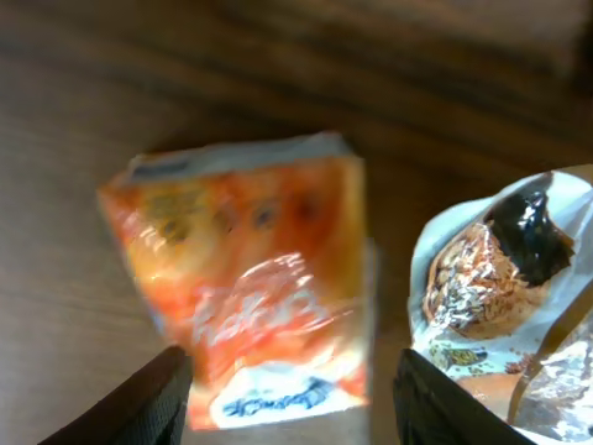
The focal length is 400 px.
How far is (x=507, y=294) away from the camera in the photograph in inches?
3.67

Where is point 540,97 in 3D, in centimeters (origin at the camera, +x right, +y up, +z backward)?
(6.0, 3.1, -9.9)

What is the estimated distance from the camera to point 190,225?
7.8 centimetres

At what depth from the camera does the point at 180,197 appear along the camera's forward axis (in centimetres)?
7.6

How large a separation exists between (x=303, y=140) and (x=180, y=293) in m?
0.045

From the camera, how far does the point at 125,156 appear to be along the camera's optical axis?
99 mm

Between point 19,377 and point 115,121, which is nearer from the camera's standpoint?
point 115,121

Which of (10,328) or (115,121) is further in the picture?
(10,328)

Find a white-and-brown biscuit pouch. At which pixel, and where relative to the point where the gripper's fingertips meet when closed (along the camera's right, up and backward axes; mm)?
(517, 284), offset (52, 20, 3)

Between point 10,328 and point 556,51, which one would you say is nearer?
point 556,51

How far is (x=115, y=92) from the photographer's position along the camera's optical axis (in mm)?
91

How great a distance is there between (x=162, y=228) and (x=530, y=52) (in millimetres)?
92

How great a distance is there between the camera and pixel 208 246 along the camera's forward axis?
0.261ft

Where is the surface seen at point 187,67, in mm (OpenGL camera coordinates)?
(-25, 35, -90)

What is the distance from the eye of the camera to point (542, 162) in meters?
0.107

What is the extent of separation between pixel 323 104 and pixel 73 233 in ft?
0.246

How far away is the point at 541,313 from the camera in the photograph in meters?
0.095

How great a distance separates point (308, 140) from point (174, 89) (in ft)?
0.108
